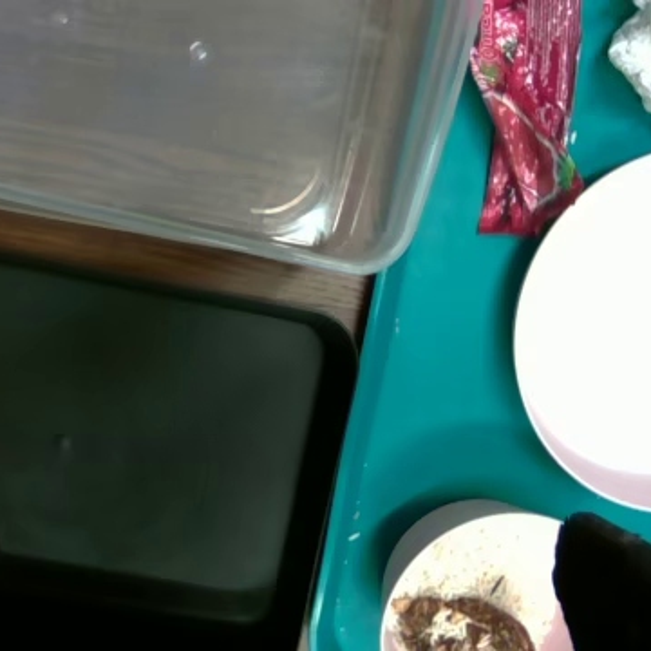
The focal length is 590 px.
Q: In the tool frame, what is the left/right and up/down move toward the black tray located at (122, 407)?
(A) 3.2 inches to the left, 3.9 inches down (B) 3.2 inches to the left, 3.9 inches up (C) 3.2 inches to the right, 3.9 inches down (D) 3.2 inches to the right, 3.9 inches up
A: (A) 3.2 inches to the left, 3.9 inches down
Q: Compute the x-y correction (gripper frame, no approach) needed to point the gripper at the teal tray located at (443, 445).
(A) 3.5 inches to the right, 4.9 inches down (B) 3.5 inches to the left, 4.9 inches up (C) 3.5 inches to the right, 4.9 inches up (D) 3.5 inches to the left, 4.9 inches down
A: (A) 3.5 inches to the right, 4.9 inches down
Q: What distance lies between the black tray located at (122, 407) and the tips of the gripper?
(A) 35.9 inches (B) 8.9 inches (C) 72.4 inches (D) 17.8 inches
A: (B) 8.9 inches
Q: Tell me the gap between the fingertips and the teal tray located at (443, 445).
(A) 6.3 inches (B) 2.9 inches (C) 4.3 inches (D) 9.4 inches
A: (D) 9.4 inches
